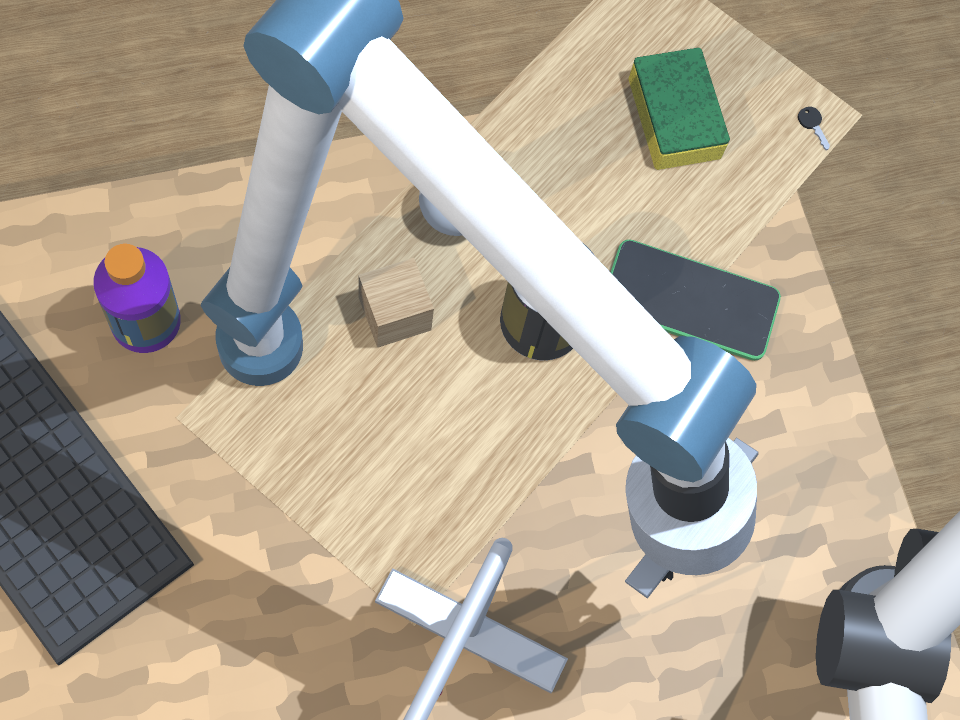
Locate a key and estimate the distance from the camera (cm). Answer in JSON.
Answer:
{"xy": [813, 123], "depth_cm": 140.3}

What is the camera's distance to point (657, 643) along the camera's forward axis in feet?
4.02

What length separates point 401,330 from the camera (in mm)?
1278

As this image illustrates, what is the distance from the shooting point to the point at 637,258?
1336mm

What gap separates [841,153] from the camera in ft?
7.86

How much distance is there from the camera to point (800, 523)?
1.27 meters

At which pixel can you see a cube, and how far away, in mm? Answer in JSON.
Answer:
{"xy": [395, 302], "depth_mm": 1258}

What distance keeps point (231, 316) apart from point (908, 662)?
553 mm

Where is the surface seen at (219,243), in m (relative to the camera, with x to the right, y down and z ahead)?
(-0.230, -0.103, 1.321)

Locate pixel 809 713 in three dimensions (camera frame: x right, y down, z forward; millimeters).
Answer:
(268, 287, 1214)

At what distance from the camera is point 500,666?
47.33 inches

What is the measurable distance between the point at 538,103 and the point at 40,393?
1.707ft

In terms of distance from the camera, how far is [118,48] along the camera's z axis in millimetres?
2364

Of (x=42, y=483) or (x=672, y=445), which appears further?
(x=42, y=483)

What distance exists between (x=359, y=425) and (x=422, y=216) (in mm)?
205

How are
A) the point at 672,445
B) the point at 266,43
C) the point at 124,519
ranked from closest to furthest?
1. the point at 266,43
2. the point at 672,445
3. the point at 124,519

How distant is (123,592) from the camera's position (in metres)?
1.19

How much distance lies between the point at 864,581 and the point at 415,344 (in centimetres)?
42.6

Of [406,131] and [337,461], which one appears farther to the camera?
[337,461]
